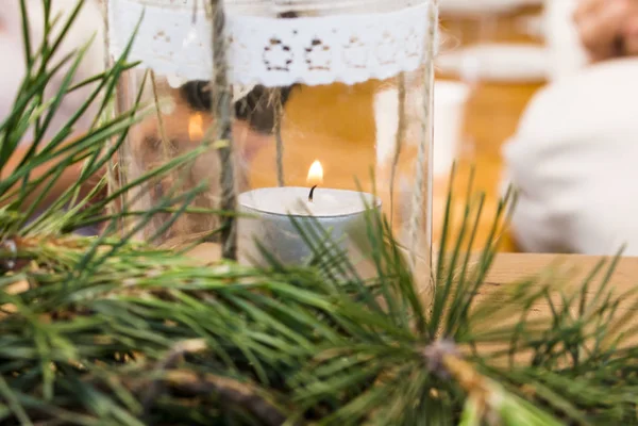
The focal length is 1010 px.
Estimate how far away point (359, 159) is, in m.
0.328
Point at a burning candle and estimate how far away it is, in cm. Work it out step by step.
Position in the image: (306, 214)
Edge pixels: (238, 229), (380, 208)
Size in pixels = sqrt((380 - 238)**2 + (229 - 208)**2) = 144 px
Real size ~ 3.9 cm
Distance = focal length * real size / size in pixels = 1010 * 3.9 / 144 = 27.4 cm
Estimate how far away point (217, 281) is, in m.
0.207
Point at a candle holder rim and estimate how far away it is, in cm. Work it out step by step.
Position in the image: (325, 216)
Edge pixels: (237, 201), (381, 203)
Size in pixels = sqrt((381 - 237)**2 + (203 - 201)**2) = 144 px
Real size ~ 3.7 cm
Distance = focal length * real size / size in pixels = 1010 * 3.7 / 144 = 26.0 cm
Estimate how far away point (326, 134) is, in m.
0.320
